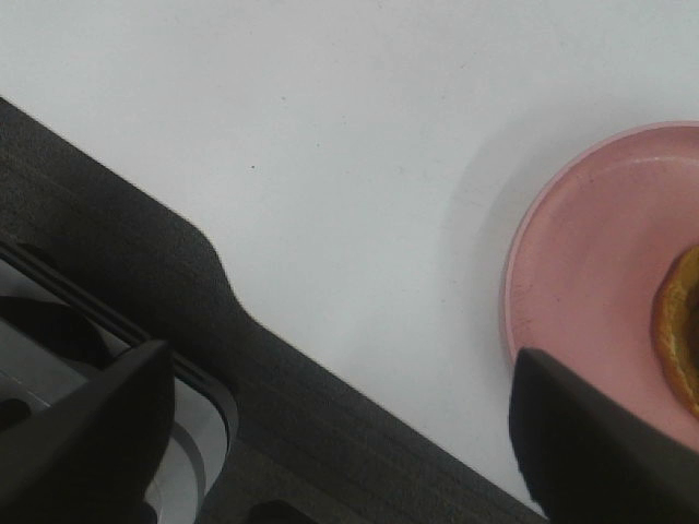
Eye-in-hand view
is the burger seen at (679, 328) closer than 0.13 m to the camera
no

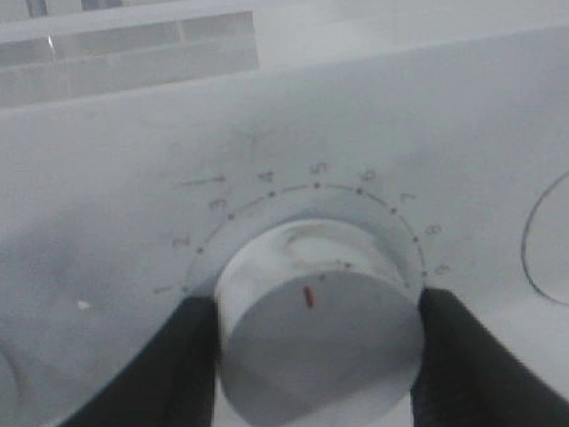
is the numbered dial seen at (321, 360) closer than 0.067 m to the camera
no

